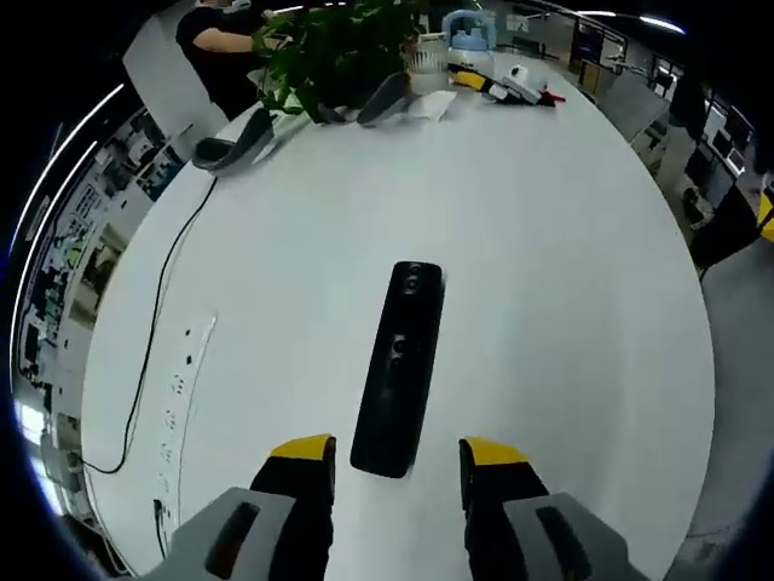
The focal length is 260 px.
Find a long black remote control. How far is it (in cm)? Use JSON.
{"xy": [388, 430], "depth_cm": 14.3}
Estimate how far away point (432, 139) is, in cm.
28.6
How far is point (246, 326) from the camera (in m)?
0.204
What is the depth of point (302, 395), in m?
0.173
